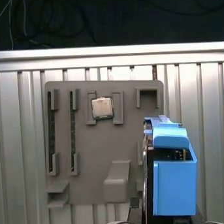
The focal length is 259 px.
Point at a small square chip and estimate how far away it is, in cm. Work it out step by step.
Pixel: (102, 108)
Edges: (101, 97), (103, 118)
Size in pixels = √((103 - 101)² + (118 - 97)²) = 21 px
Physical size ≈ 3.7 cm
Distance from the camera = focal length · physical size / size in pixels = 259 · 3.7 / 21 = 45.6 cm
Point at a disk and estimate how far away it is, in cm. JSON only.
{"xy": [170, 171], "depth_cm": 11.2}
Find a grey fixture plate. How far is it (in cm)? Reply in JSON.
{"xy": [80, 177], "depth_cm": 45.5}
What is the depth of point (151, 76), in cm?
46.3
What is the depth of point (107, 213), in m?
0.47
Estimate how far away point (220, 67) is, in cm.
46.9
